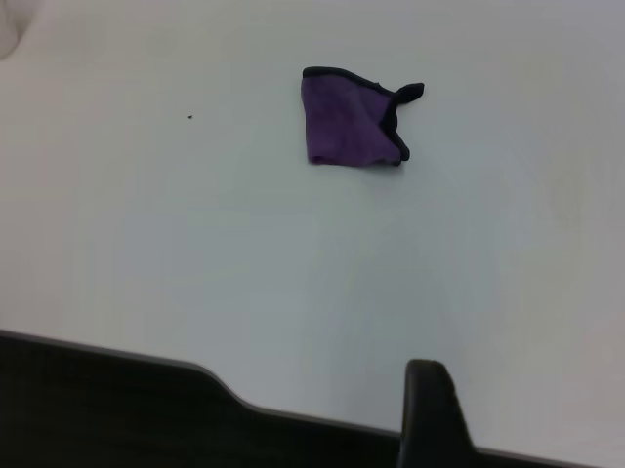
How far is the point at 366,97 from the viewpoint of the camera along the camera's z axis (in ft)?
2.02

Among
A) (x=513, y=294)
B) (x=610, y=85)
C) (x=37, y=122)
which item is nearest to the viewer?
(x=513, y=294)

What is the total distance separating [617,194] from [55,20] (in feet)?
2.01

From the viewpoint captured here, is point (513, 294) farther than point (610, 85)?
No

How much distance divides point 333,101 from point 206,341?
0.28 meters

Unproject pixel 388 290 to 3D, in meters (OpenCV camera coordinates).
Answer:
(0.071, 0.045, 0.520)

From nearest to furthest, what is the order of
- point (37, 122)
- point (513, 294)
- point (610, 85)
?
point (513, 294) < point (37, 122) < point (610, 85)

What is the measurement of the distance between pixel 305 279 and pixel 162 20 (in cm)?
34.9

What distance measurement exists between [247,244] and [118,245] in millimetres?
113

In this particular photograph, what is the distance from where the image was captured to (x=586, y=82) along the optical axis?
0.66 meters

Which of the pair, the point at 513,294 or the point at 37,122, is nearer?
the point at 513,294

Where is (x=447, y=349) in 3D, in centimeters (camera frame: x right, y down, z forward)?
(11.7, 9.2, 49.7)

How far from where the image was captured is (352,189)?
0.57 meters

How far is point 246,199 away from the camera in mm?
557

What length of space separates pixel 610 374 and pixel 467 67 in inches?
13.76

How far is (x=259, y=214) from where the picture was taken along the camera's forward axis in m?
0.55

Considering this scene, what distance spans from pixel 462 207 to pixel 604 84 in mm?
243

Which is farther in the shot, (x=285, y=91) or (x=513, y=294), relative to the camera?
(x=285, y=91)

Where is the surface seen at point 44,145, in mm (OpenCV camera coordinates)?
(-251, -89, 573)

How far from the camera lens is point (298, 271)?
0.52m

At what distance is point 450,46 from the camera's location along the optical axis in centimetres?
67.1

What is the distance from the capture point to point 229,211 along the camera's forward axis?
1.805 ft

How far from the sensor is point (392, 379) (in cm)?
48.2
